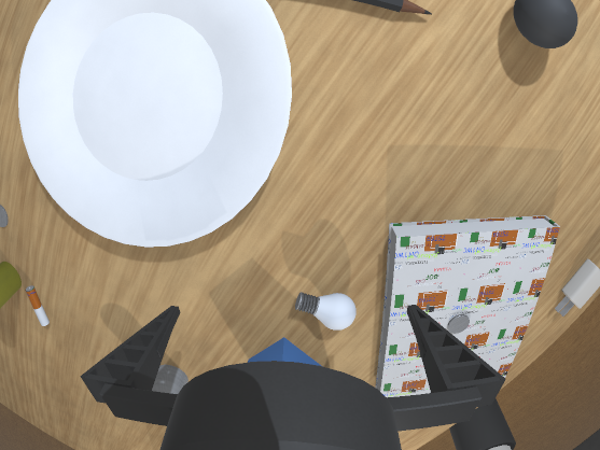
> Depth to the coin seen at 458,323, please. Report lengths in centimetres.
24 centimetres or so.
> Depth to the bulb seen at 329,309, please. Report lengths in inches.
Looks like 9 inches.
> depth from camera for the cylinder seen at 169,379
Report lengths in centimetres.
Estimated at 28 centimetres.
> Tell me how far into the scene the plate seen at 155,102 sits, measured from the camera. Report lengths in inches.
The camera is 7 inches from the plate seen at 155,102.
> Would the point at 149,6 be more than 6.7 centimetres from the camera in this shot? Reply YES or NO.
YES
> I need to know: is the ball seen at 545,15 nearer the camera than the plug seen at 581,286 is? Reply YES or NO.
YES
